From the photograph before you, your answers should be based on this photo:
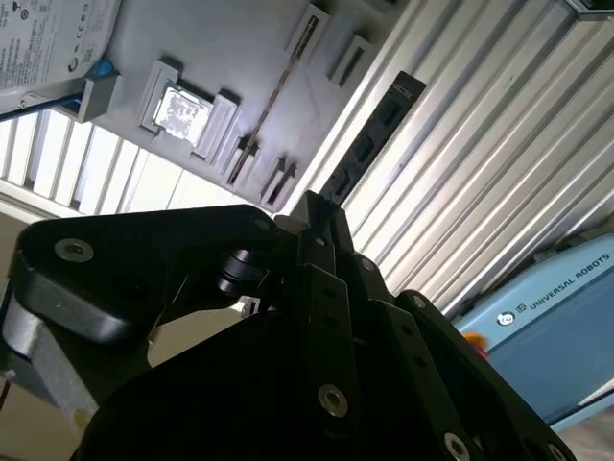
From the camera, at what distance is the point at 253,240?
0.102m

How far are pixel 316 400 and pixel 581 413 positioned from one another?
0.520 meters

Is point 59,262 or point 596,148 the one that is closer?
point 59,262

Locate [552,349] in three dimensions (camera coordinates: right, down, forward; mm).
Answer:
(254, 123, 387)

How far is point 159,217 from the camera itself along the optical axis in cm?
9.2

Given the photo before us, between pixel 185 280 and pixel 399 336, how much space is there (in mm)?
53

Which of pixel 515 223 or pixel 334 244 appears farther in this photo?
pixel 515 223

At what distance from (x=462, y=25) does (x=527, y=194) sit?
15.7cm

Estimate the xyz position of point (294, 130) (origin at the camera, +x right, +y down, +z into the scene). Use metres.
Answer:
(-0.010, -0.079, 0.302)

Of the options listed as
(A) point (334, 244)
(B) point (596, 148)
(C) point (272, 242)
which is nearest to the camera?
(C) point (272, 242)

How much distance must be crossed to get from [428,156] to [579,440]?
0.631m

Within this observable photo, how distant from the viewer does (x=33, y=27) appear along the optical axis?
0.612 ft

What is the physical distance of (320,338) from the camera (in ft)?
0.246

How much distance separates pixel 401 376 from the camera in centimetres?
7.5

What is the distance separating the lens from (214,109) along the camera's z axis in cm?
28.3

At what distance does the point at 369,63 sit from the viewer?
0.278 meters

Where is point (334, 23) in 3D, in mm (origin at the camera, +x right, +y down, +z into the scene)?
(20, -144, 263)

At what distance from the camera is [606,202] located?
1.114 ft

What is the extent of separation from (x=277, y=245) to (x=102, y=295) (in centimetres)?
5.4

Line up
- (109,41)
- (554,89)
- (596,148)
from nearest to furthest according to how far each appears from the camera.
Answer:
(109,41)
(554,89)
(596,148)

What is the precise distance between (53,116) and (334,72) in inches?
8.96

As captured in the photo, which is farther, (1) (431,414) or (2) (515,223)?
(2) (515,223)

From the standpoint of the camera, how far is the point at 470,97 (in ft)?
0.968
